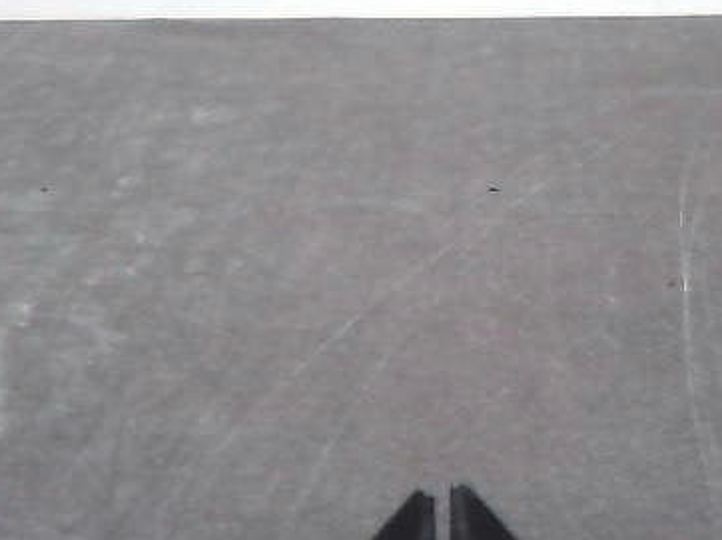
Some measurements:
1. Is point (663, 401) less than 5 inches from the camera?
Nope.
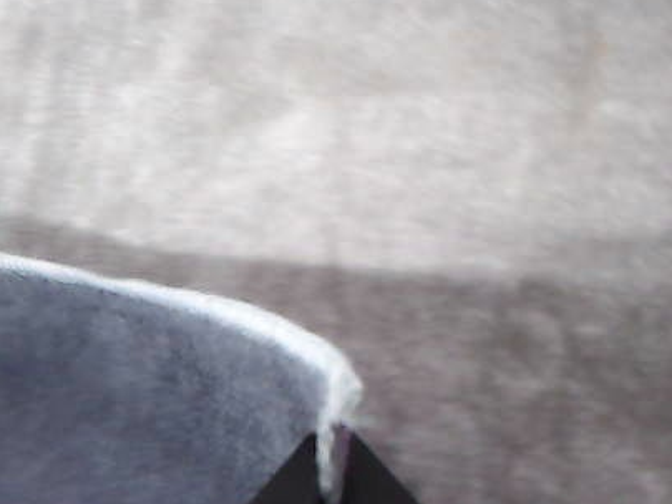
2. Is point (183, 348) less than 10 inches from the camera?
Yep.
